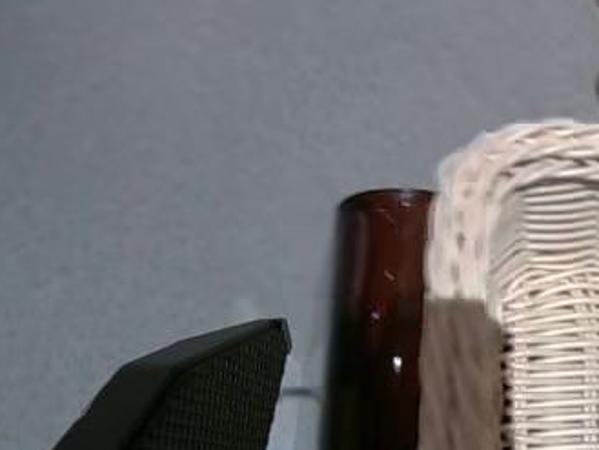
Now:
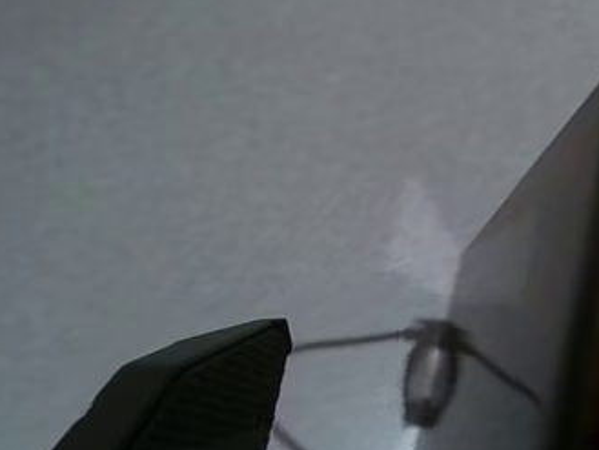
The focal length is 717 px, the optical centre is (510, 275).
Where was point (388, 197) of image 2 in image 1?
[220, 320]
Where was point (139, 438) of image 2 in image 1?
on the gripper
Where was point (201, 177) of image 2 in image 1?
[21, 335]
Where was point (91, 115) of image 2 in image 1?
out of view
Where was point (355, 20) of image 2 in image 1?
[161, 150]
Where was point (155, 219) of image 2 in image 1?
out of view
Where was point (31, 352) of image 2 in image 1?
out of view
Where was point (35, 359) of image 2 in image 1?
out of view
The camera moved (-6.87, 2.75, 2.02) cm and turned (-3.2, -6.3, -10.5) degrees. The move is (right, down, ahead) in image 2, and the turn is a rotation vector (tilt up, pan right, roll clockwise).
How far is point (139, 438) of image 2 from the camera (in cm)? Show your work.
Same point in image 1: it moves with the camera, so can't triangulate
Depth ≈ 7.2 cm
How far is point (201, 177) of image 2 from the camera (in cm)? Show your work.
Same point in image 1: (21, 335)
Lens distortion: too large to triangulate
Depth ≈ 54.3 cm
